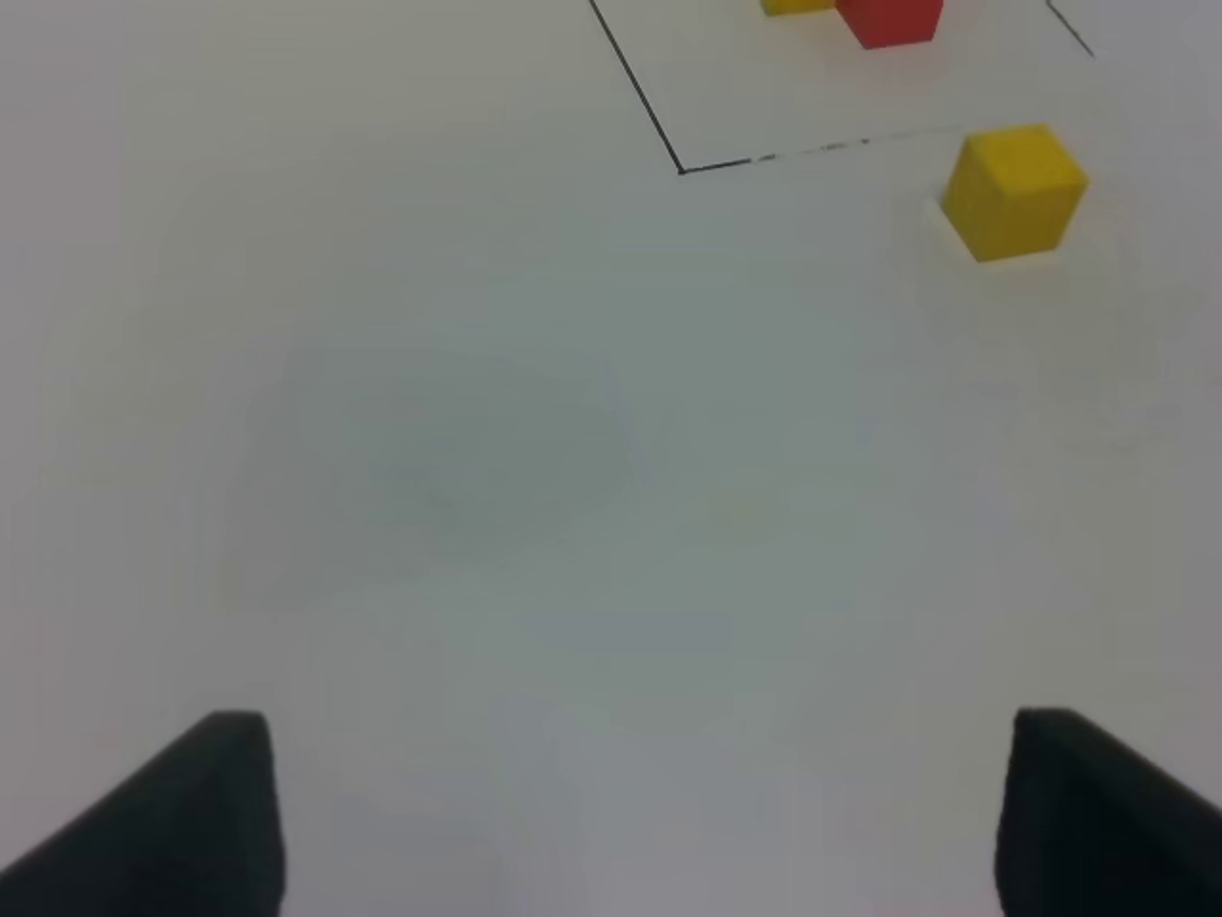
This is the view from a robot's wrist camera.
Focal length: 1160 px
Query: If you convert top-origin pixel y to y-up coordinates using y' = height - y, which has the smaller y', the yellow cube at (1016, 190) or the red cube at (905, 27)?
1) the yellow cube
2) the red cube
Result: 1)
Query: If someone looks at this photo as it is, which side, left or right, should they search for the yellow cube at (1016, 190)?
1) right
2) left
Result: 1)
